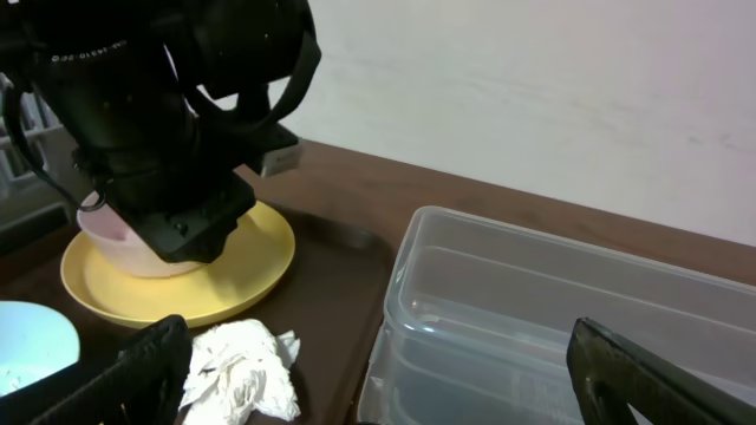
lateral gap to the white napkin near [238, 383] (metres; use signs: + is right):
-0.082
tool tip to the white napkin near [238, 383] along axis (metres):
0.091
